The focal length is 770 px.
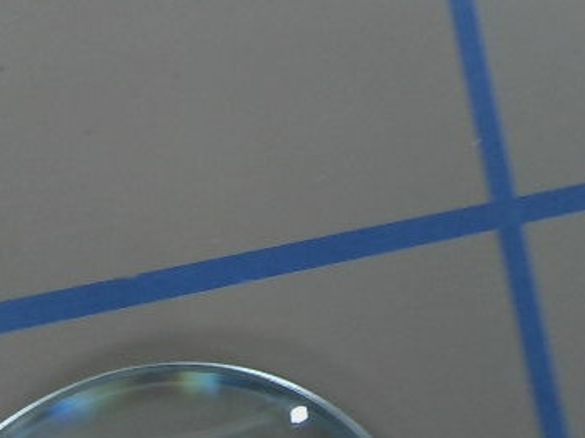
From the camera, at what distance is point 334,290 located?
0.256 m

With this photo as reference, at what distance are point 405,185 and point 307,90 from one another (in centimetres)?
4.7

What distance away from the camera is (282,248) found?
0.257 m

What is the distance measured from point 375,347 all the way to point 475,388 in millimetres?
36

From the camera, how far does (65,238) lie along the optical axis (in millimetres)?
256

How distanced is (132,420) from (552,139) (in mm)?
166

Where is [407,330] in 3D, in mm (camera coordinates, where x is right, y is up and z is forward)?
(38, -37, 255)

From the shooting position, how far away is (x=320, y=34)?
0.865 feet

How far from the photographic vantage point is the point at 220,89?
0.261 metres

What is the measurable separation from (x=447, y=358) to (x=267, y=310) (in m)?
0.061

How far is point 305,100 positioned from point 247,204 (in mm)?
40

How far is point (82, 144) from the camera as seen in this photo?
25.8cm

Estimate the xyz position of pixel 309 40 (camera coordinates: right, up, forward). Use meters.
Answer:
(0.006, 0.061, 0.263)

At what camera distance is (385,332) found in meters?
0.255

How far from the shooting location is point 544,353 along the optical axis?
0.256m

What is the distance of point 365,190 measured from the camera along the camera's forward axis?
0.259m

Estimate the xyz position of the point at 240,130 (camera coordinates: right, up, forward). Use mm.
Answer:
(-17, 30, 260)

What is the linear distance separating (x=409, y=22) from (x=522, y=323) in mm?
111
